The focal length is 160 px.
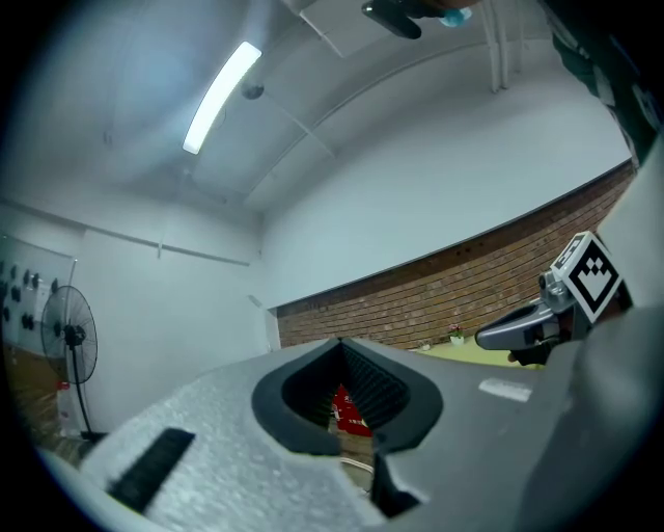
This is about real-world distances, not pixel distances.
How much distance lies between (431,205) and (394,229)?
13.79 inches

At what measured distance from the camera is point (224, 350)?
58.45 inches

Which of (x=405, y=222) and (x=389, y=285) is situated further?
(x=389, y=285)

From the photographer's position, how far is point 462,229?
3.072 feet

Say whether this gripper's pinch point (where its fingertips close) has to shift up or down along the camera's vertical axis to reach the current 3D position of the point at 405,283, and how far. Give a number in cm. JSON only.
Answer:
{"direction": "down", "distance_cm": 11.1}

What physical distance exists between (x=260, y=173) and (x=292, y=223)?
3.125 feet

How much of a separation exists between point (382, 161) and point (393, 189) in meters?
0.393

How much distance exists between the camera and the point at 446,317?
3.285 ft

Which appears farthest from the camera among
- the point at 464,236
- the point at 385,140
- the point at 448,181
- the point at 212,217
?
the point at 212,217

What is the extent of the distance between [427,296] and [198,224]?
8.963ft

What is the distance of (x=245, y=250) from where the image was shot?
2172mm

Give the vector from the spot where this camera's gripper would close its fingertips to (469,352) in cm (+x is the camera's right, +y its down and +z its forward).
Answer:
(75.5, 46.3, 56.1)

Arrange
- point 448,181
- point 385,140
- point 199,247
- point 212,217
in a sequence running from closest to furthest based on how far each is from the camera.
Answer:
point 448,181 < point 385,140 < point 199,247 < point 212,217

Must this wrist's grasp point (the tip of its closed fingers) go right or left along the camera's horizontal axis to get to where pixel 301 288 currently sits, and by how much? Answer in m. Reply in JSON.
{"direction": "left", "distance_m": 0.406}

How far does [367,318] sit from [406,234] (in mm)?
800

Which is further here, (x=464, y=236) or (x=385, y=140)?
(x=385, y=140)

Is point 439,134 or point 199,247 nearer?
point 439,134

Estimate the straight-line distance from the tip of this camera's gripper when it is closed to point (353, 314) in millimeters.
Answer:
1419

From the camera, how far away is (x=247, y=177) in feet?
6.507

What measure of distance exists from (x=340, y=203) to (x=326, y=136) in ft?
2.979

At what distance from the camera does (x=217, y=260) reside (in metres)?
1.789

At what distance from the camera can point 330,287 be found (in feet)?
4.898

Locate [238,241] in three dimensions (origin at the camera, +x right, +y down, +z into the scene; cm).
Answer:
(-148.1, -32.8, 211.2)

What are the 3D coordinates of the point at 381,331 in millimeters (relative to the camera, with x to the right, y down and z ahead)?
(383, 594, 1268)

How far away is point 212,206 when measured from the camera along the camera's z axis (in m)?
1.880

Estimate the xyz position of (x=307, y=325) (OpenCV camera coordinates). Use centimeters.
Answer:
(-34.5, 73.3, 175.3)

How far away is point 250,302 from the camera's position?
1.992m
